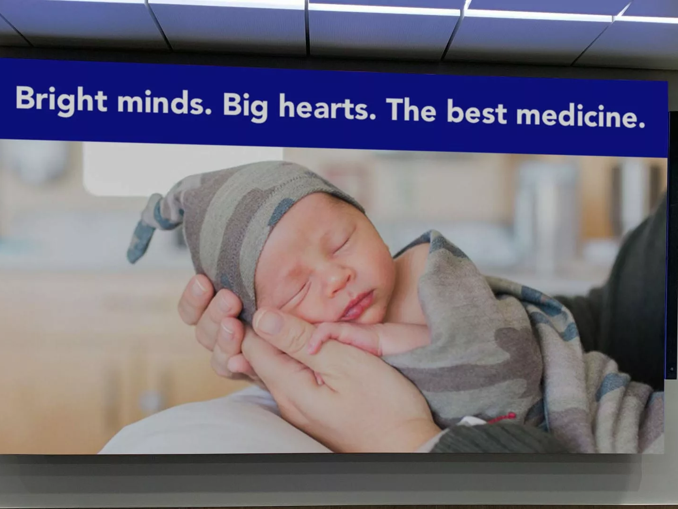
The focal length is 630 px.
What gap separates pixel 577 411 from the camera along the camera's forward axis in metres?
2.28

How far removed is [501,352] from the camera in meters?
2.24

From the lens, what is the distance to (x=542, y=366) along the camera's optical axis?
229 cm

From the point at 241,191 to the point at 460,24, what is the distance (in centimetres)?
96

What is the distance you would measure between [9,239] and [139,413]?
0.77 meters

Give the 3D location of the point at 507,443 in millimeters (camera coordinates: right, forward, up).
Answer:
(604, 2282, -679)

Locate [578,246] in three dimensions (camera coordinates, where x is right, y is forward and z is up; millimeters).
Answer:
(890, 2368, 31)

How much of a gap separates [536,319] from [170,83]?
158 centimetres

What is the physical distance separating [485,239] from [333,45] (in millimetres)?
920

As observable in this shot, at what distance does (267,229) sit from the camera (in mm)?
2189

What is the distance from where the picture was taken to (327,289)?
7.27 ft

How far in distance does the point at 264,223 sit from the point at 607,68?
59.7 inches

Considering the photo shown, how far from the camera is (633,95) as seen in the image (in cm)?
239

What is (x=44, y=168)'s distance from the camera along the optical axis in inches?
87.2

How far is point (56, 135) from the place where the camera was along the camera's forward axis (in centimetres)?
221

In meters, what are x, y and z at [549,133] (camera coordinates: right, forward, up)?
(0.78, 2.36, 0.45)

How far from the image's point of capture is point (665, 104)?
7.86ft

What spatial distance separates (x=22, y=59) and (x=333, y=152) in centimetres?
115
